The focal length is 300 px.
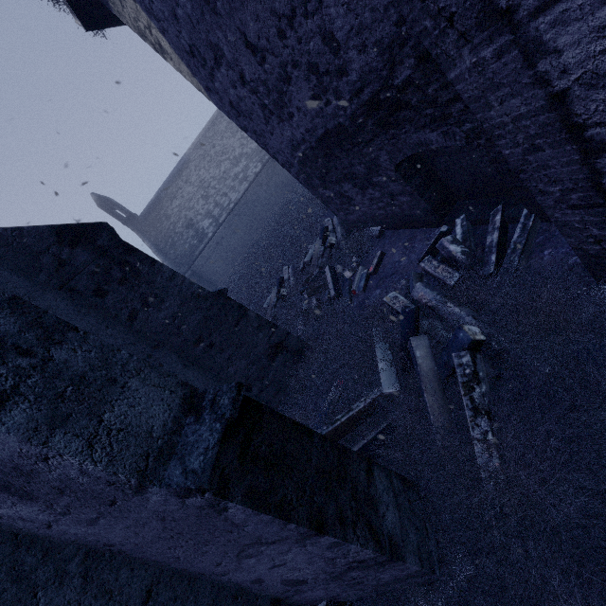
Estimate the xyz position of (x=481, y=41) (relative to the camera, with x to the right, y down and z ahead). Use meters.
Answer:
(0.90, -1.31, 1.52)

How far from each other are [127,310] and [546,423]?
190 inches

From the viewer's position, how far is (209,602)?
226cm

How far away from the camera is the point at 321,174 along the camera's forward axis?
6.19 metres

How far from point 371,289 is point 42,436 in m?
5.12

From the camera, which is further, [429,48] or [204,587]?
[204,587]

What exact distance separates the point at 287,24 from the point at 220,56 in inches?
78.5

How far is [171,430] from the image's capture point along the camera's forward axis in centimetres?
170

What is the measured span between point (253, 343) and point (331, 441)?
3.09 metres

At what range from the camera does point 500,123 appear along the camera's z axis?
185cm

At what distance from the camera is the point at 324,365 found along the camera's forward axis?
504cm

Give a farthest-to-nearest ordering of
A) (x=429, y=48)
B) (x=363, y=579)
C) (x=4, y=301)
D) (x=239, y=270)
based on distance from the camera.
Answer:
(x=239, y=270) → (x=363, y=579) → (x=429, y=48) → (x=4, y=301)

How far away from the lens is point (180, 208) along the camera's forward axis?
27.2 m

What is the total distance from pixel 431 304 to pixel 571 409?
5.39ft

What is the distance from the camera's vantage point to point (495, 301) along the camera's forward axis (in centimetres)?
298

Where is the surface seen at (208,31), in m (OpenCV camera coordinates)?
(-1.34, -3.85, 4.30)

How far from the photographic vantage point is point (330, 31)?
3006 millimetres

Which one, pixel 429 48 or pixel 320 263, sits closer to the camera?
pixel 429 48

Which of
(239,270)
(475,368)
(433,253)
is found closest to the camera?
(475,368)

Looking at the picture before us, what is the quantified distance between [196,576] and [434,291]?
3.50 meters

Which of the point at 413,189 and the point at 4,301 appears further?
the point at 413,189

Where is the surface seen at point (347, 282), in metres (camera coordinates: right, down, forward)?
(0.96, -0.43, 6.45)

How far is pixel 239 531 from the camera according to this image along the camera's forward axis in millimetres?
1776
